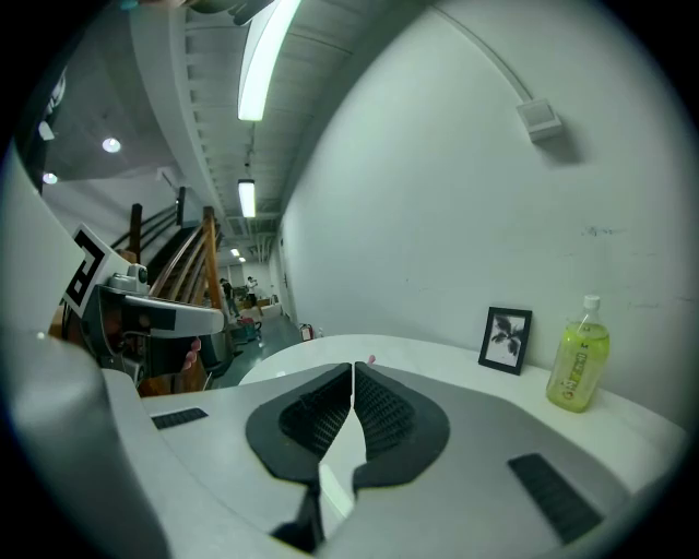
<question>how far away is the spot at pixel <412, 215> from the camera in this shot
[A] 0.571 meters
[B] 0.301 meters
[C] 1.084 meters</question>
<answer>A</answer>
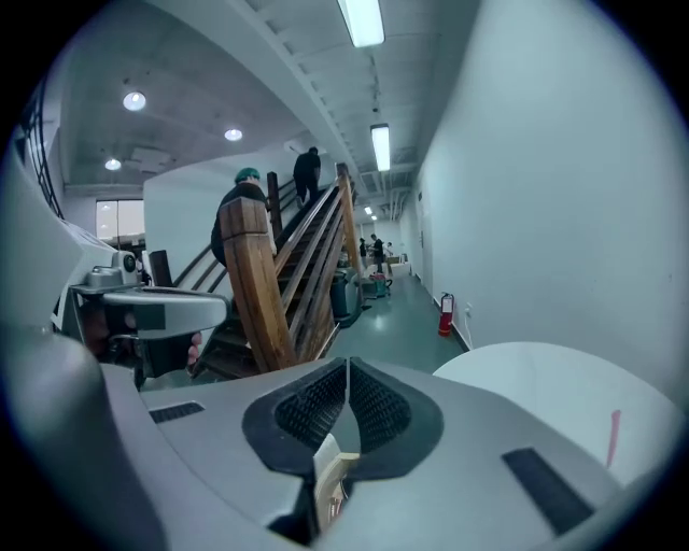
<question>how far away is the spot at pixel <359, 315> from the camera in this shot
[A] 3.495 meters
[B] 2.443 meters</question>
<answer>B</answer>
